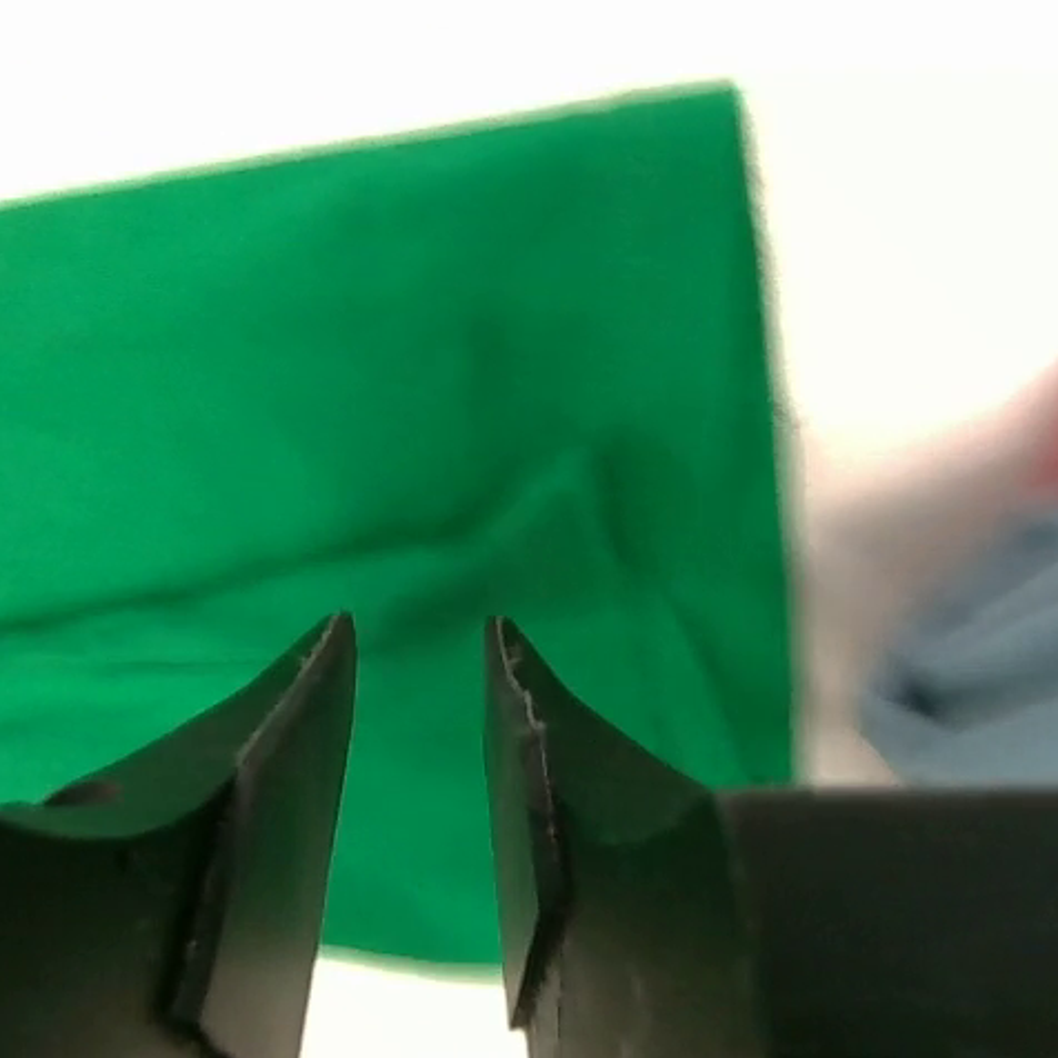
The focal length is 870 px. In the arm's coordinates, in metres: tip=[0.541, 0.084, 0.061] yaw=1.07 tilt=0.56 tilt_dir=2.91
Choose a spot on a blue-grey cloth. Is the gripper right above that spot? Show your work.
Blue-grey cloth: pixel (1027, 676)
Where the gripper would land: (448, 570)
Gap right in the picture ≈ 0.087 m
Gap up in the picture ≈ 0.011 m, after correcting for the viewing angle (in raw pixels, the point is below the landing spot)
Picture right, in the arm's axes = (cos(yaw), sin(yaw)) = (cos(1.07), sin(1.07)) = (0.480, 0.877)
Picture up, in the arm's axes = (-sin(yaw), cos(yaw)) = (-0.877, 0.480)
Move = gap right * picture right + gap up * picture up = 0.087 * (0.480, 0.877) + 0.011 * (-0.877, 0.480) = (0.032, 0.082) m
New position = tip + move = (0.541, 0.084) + (0.032, 0.082) = (0.573, 0.166) m
Distance to move = sqrt(0.032^2 + 0.082^2) = 0.088 m
Lined up (within 0.02 m)? 0.088 >= 0.02, so no
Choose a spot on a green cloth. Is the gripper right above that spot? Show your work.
Green cloth: pixel (81, 447)
Where the gripper would land: (448, 570)
Gap right in the picture ≈ -0.080 m
Gap up in the picture ≈ 0.020 m
Picture right, in the arm's axes = (cos(yaw), sin(yaw)) = (cos(1.07), sin(1.07)) = (0.480, 0.877)
Picture up, in the arm's axes = (-sin(yaw), cos(yaw)) = (-0.877, 0.480)
Move = gap right * picture right + gap up * picture up = -0.080 * (0.480, 0.877) + 0.020 * (-0.877, 0.480) = (-0.056, -0.061) m
New position = tip + move = (0.541, 0.084) + (-0.056, -0.061) = (0.485, 0.023) m
Distance to move = sqrt((-0.056)^2 + (-0.061)^2) = 0.083 m
Lined up (within 0.02 m)? 0.083 >= 0.02, so no
